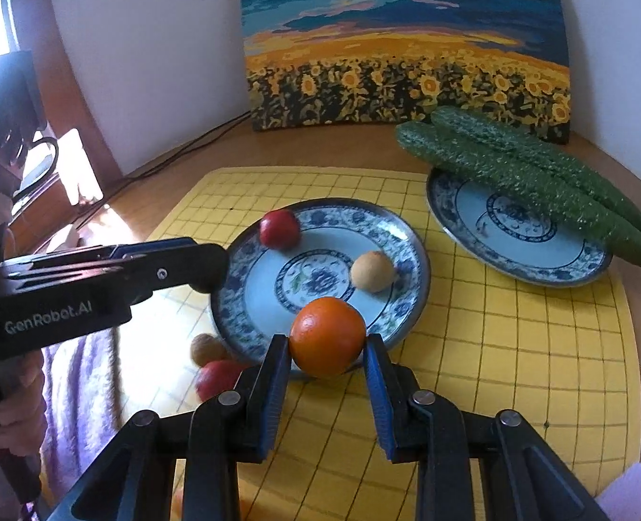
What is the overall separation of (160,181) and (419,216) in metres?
0.389

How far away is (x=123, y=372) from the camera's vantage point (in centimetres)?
17.6

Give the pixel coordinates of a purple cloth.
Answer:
(76, 404)

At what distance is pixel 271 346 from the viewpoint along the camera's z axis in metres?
0.107

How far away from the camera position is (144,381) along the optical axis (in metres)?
0.169

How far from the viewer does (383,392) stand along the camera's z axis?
0.268 feet

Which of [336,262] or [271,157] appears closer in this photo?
[336,262]

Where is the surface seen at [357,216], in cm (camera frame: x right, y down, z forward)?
(2.9, -3.5, 22.6)

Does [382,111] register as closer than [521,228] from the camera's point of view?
No

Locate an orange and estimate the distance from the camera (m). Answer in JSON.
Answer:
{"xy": [326, 337], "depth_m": 0.107}

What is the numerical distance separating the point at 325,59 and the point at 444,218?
30.6 cm

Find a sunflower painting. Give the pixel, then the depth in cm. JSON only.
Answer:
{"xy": [404, 44], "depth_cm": 30.2}

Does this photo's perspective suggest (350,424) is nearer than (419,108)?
Yes

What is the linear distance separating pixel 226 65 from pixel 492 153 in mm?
469

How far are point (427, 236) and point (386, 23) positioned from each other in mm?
315

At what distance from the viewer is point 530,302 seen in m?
0.155

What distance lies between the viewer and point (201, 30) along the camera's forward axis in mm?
363

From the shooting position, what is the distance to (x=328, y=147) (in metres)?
0.345

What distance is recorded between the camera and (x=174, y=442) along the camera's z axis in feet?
0.201

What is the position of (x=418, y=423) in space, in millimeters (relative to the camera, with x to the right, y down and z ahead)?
(27, 46, 69)
